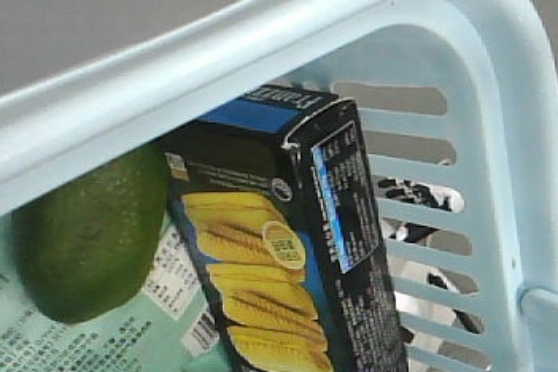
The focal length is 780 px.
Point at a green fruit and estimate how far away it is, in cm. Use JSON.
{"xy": [85, 239], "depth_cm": 28.7}
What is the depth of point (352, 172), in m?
0.28
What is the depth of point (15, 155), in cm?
14.8
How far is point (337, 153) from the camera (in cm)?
27.2
